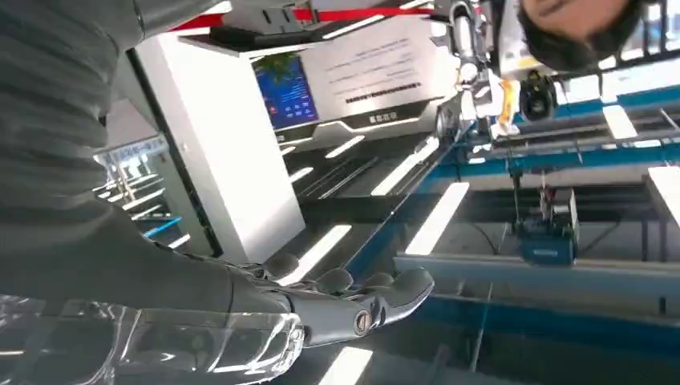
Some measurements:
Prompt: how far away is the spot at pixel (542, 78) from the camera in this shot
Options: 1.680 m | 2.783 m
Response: 1.680 m

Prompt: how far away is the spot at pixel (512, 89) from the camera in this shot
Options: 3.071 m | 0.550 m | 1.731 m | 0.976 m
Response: 1.731 m

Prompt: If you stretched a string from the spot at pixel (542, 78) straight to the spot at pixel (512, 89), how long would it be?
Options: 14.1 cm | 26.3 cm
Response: 14.1 cm

